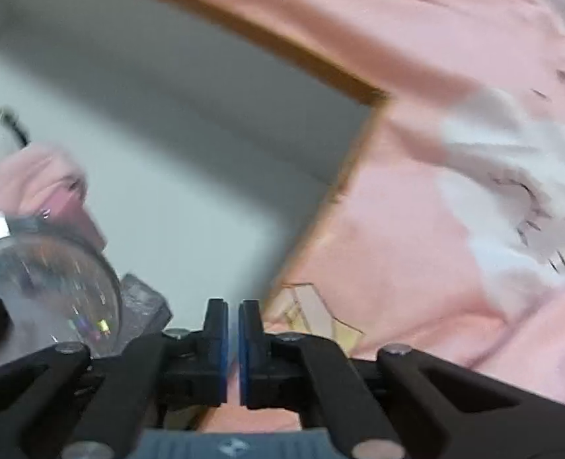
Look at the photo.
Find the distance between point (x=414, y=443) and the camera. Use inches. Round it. ~3 in.
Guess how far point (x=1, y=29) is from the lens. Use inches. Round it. ~13 in.
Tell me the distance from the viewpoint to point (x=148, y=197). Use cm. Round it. ~30 cm.
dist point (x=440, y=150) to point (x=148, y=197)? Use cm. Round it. ~20 cm.
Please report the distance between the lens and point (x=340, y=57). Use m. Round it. ~0.34 m.
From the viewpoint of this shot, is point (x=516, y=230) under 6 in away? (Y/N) N.
